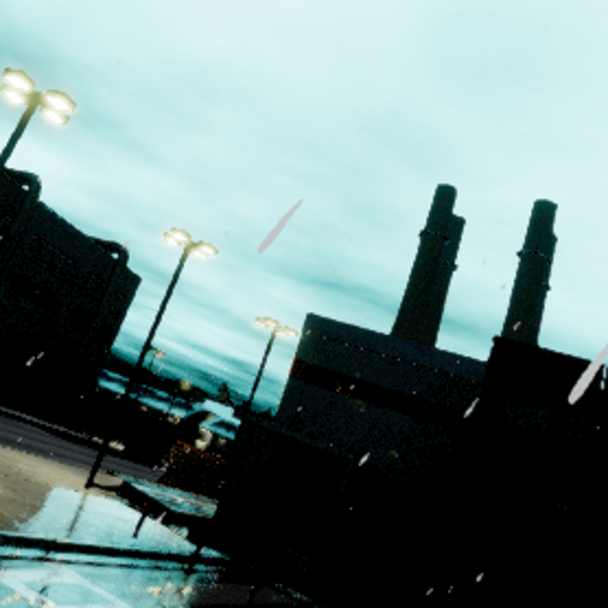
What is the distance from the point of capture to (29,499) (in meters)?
19.0

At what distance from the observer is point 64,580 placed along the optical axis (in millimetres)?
13796

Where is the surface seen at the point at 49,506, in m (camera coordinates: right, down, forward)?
(-6.83, 5.12, 19.29)

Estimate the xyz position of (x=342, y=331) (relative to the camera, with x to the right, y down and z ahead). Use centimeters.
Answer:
(173, 104, 3730)

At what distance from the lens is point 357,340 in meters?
36.9

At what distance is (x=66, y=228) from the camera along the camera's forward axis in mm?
56633

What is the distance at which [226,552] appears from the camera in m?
16.0

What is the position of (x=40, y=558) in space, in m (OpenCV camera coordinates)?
(-5.19, 4.75, 14.35)

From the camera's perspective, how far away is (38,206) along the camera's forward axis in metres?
52.7

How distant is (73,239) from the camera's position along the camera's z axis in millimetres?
57759

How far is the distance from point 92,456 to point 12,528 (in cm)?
3476

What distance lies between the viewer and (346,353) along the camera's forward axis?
122ft

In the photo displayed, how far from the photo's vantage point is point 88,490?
2599 cm
